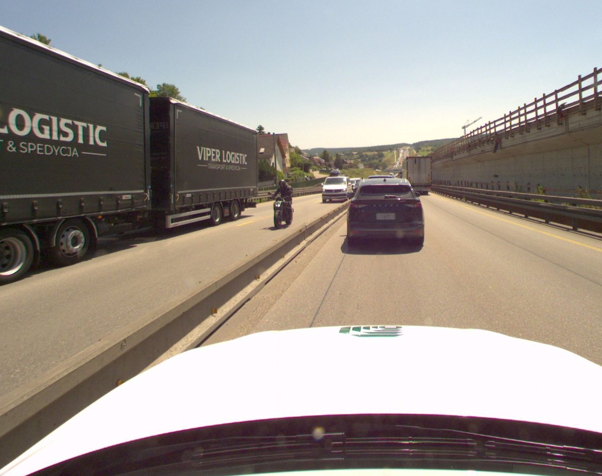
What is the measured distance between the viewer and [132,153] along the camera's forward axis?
9.84 meters

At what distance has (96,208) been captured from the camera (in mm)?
9048

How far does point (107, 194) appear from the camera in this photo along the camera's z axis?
30.4 ft

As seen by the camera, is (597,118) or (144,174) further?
(597,118)

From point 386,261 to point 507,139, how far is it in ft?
71.6

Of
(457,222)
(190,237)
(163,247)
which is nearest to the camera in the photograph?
(163,247)

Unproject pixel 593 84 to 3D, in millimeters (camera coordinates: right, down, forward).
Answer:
(11757, -5946, 13090)

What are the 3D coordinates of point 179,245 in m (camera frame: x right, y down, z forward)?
(-2.94, 0.11, 10.58)

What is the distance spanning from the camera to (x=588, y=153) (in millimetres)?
15866

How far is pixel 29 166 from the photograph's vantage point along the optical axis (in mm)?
7395

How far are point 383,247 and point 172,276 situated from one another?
4378 mm

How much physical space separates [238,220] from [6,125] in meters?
10.3

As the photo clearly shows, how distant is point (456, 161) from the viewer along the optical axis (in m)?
44.2

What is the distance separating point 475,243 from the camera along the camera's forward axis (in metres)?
8.72

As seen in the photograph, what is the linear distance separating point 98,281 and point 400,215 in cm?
554

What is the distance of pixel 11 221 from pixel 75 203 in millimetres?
1264

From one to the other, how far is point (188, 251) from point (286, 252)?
2.79 metres

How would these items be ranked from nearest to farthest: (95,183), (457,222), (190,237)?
1. (95,183)
2. (190,237)
3. (457,222)

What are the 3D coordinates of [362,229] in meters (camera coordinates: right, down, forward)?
(1.37, -0.18, 8.18)

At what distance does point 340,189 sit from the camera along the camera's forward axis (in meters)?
28.5

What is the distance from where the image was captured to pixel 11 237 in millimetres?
7558

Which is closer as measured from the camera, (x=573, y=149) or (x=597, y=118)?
(x=597, y=118)

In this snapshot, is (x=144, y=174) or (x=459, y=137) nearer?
(x=144, y=174)
